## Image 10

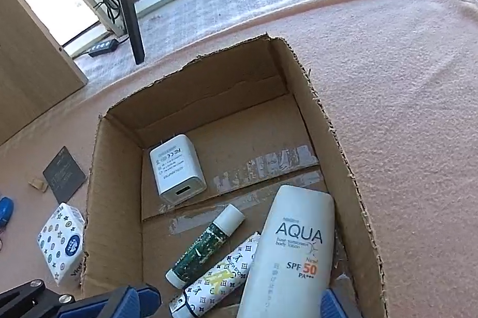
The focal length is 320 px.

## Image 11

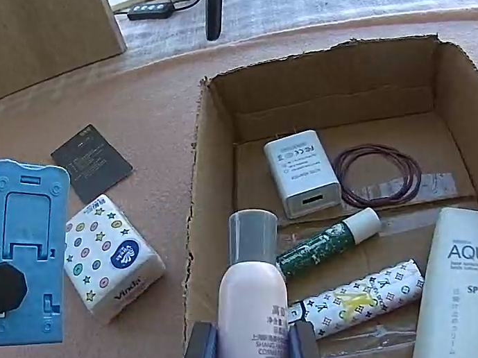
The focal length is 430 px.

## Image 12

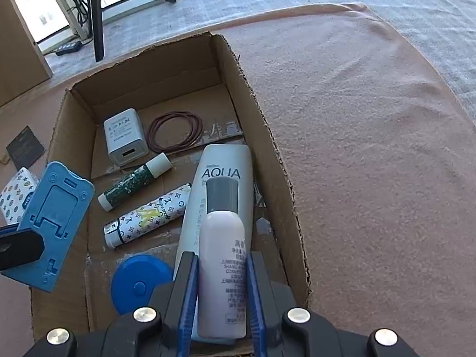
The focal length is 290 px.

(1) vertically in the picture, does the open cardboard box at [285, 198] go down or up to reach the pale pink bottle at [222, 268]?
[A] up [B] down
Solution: [B] down
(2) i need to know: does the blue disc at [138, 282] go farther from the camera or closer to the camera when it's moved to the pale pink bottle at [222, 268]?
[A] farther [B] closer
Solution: [B] closer
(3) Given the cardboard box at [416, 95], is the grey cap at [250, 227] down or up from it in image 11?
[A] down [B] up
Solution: [A] down
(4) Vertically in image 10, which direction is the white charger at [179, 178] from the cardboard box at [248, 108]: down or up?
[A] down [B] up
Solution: [A] down
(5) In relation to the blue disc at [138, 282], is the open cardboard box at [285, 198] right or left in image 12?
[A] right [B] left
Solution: [A] right
